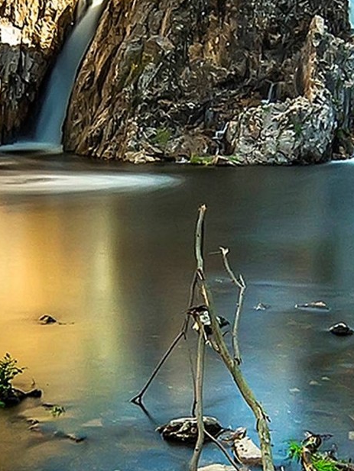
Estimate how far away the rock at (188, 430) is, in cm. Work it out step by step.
Edge pixels: (156, 430), (223, 430)
True span: about 32.8 cm
Apparent span = 223 - 156 = 67 px
Focal length: about 740 px
Distance from the camera = focal length * true span / apparent span = 740 * 32.8 / 67 = 362.3 cm
